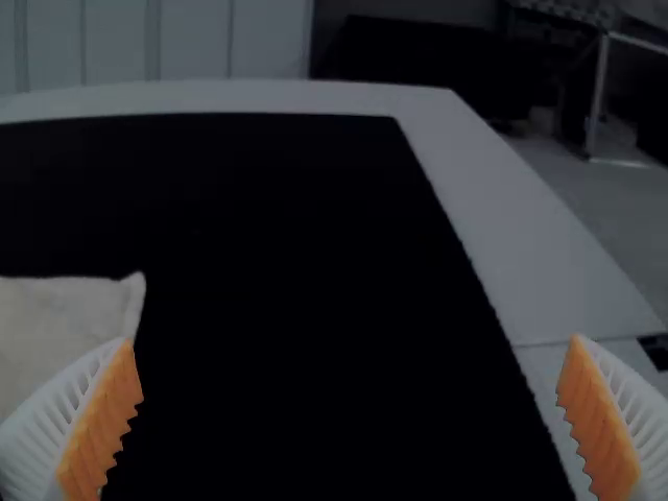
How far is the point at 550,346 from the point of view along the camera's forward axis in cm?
43.2

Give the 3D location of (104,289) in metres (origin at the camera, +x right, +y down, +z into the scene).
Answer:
(-0.191, 0.023, 0.430)

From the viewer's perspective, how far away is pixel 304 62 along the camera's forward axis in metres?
3.35

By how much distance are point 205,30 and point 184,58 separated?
22.6 centimetres

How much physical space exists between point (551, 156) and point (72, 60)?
3.07 meters

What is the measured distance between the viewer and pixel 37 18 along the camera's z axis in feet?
9.52

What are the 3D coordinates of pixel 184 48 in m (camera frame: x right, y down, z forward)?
(-0.967, -1.308, 3.210)

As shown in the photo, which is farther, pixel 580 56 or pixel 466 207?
pixel 580 56

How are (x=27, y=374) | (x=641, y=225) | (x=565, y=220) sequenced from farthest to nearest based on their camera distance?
(x=641, y=225)
(x=565, y=220)
(x=27, y=374)

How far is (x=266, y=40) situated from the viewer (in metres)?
3.25

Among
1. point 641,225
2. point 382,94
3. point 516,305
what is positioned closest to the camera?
point 516,305

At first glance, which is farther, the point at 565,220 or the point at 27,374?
the point at 565,220

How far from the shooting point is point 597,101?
10.433 ft

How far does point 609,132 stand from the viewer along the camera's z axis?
3837 mm

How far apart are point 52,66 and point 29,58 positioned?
7.90 inches

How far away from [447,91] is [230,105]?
45.7cm

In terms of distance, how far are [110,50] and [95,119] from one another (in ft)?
9.19

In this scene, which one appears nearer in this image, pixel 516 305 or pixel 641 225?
pixel 516 305

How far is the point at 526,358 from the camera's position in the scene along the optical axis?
1.368ft

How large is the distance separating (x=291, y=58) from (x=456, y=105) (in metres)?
2.55

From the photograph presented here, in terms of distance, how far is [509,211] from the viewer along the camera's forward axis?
636 mm

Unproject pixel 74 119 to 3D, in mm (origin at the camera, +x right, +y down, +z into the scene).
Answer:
(-423, -225, 797)

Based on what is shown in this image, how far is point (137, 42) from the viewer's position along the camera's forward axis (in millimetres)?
3134
